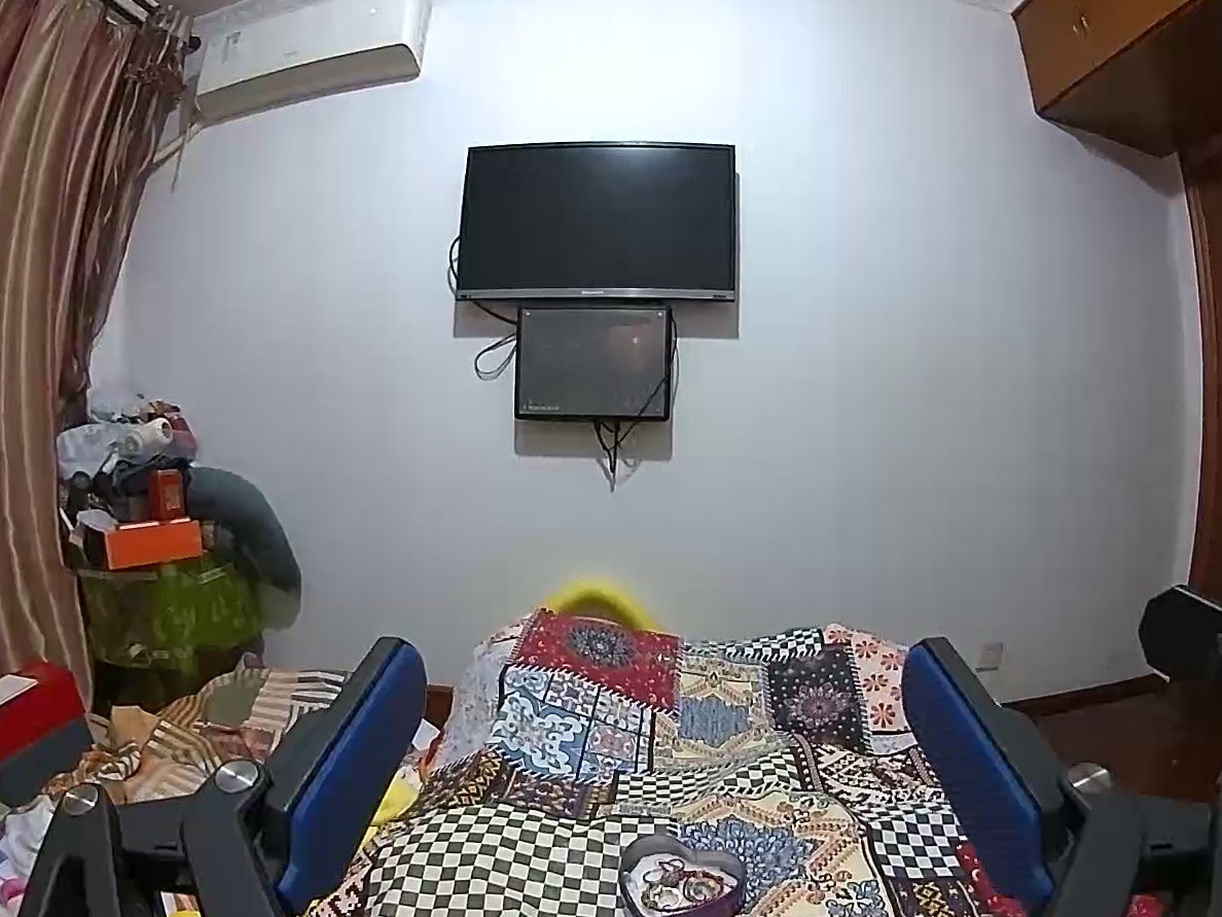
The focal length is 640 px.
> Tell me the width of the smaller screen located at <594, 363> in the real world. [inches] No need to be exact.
About 15 in, judging by the image.
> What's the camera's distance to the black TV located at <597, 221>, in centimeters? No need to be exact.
Looks like 153 cm.
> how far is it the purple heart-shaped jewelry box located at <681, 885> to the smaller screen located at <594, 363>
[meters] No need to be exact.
I'd say 1.29 m.
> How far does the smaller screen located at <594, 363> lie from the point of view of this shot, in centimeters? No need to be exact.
155 cm from the camera.
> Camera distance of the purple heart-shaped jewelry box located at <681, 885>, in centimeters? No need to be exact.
Around 42 cm.
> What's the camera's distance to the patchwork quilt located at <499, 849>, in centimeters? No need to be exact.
That's 45 cm.
